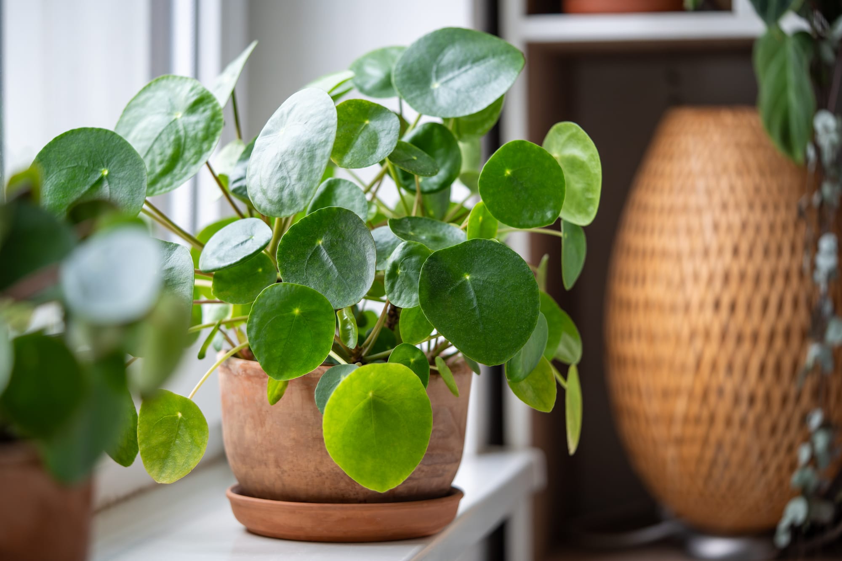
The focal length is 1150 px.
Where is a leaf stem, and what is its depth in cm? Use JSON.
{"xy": [224, 190], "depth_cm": 70.1}
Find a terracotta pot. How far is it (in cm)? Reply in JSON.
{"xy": [299, 442], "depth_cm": 68.0}
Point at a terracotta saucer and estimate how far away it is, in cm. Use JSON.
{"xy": [343, 517], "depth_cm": 68.2}
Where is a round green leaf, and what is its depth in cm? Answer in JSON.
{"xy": [456, 73], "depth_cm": 67.0}
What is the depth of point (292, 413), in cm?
67.9
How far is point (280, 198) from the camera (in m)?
0.593
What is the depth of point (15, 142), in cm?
79.2
